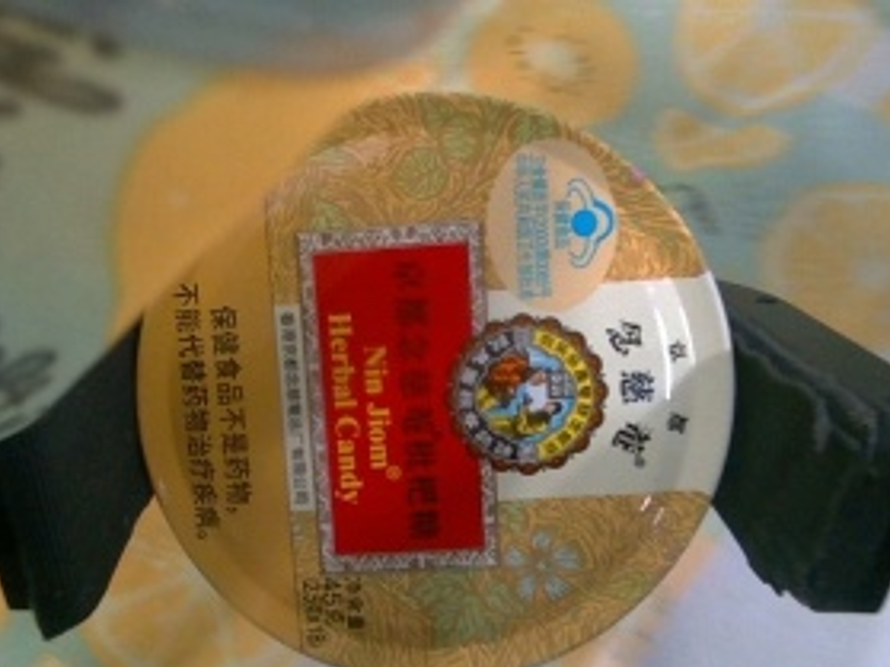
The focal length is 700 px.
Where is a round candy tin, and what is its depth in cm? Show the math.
Location: (438, 346)
Endpoints: (220, 592), (668, 207)
Size in the image = sqrt((668 - 220)^2 + (592 - 207)^2) = 591 px
Physical size ≈ 6.1 cm
Depth = focal length * physical size / size in the image = 700 * 6.1 / 591 = 7.2 cm
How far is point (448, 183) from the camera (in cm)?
7.0
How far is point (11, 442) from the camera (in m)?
0.062
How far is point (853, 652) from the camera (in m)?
0.140
